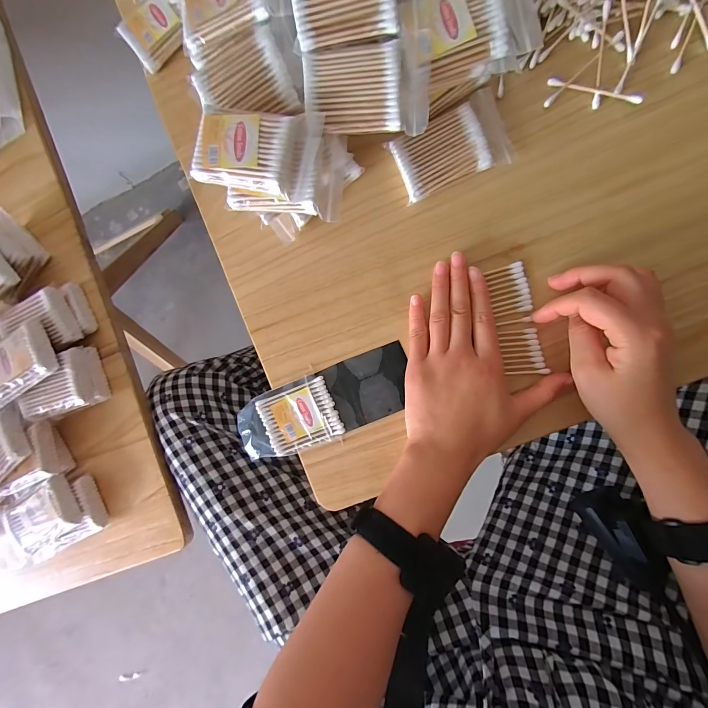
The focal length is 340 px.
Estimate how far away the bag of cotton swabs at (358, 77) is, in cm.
24.8
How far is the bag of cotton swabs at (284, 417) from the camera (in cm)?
32.3
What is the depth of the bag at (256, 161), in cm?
25.3
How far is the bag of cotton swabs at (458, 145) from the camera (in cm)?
29.0
